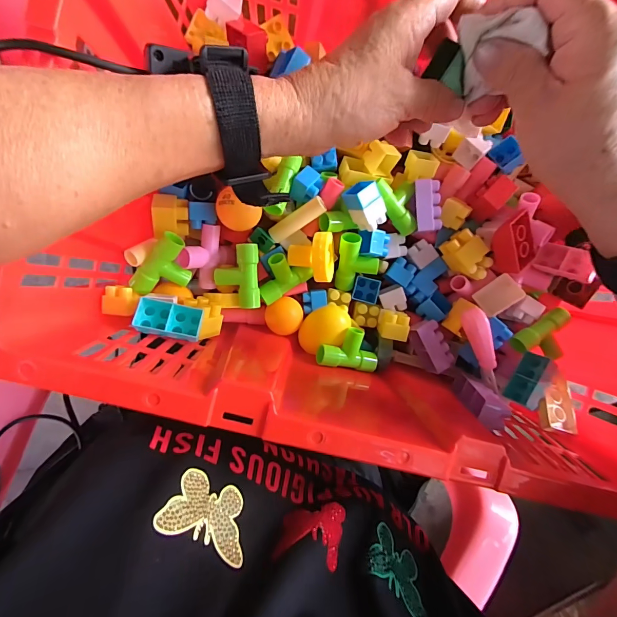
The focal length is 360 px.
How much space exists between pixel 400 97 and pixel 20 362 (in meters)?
0.26

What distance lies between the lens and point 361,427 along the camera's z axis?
1.106 feet

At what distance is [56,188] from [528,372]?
0.37m

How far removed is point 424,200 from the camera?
328 millimetres

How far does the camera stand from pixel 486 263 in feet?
1.09

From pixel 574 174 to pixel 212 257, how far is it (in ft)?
0.87

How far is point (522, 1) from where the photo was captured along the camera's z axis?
0.18 metres

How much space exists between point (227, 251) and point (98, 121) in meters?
0.18

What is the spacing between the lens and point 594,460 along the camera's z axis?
28.9cm

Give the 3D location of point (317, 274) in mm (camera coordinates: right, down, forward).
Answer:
(8, -29, 310)

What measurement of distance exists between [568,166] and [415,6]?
11.7cm

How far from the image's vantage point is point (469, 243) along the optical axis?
1.058 feet

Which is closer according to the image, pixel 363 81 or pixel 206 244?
pixel 363 81

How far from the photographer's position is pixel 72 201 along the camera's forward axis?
0.17 m

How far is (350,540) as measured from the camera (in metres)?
0.24

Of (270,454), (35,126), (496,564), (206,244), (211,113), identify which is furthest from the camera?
(496,564)

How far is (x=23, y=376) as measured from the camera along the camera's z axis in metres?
0.21

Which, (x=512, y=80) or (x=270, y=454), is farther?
(x=270, y=454)

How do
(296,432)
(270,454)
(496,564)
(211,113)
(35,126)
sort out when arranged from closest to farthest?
(35,126) < (211,113) < (296,432) < (270,454) < (496,564)

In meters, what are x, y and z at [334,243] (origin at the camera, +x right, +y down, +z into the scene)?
(0.025, -0.061, 0.335)

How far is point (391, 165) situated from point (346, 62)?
0.16 m

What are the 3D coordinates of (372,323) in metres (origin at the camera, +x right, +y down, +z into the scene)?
(0.063, 0.014, 0.354)

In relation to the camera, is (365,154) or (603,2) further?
(365,154)
